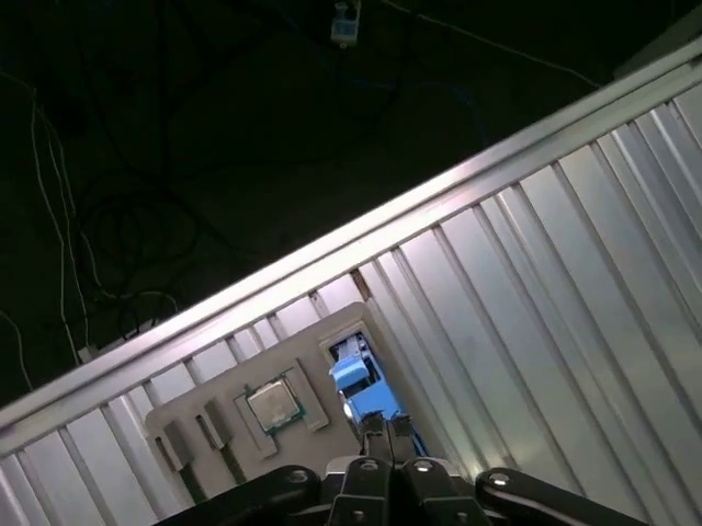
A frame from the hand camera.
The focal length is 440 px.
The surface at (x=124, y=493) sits 35.7 centimetres from the camera.
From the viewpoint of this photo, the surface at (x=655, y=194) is 37.8 centimetres away.
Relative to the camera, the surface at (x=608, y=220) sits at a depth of 37.6 centimetres.
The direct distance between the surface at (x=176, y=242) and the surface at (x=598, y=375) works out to 109.2 centimetres.
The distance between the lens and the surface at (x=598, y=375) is 37.1 centimetres.
